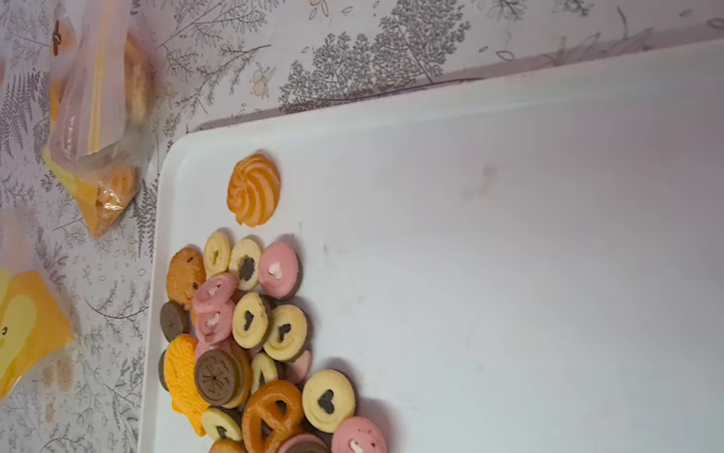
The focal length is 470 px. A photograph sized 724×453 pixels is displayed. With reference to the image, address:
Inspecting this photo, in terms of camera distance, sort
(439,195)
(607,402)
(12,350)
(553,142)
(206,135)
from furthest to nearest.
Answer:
(12,350) > (206,135) > (439,195) > (553,142) > (607,402)

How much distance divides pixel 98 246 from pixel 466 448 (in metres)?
0.371

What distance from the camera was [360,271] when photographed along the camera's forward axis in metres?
0.250

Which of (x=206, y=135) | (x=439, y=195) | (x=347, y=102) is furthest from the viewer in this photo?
(x=206, y=135)

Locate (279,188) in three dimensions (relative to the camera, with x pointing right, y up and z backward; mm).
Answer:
(-52, 21, -289)

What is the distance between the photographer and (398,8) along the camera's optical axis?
262mm

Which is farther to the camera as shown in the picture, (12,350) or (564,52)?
(12,350)

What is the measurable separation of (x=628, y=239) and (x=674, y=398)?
0.055 metres

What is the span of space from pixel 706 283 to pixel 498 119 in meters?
0.098

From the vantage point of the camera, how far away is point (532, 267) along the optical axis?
0.203 metres

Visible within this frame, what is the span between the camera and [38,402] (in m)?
0.461

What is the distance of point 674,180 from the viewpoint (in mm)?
182

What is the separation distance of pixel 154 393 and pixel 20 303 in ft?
0.658

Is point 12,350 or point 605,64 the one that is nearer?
point 605,64

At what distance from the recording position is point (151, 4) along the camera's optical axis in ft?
1.333

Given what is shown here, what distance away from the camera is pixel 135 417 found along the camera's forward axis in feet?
1.168

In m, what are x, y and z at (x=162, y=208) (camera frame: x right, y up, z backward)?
(-0.151, 0.012, -0.342)

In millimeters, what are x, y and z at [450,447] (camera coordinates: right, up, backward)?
(40, -95, -210)

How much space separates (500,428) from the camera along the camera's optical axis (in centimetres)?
20.0

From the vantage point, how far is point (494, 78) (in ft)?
0.693

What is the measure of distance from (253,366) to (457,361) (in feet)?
0.406

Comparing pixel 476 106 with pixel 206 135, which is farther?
pixel 206 135
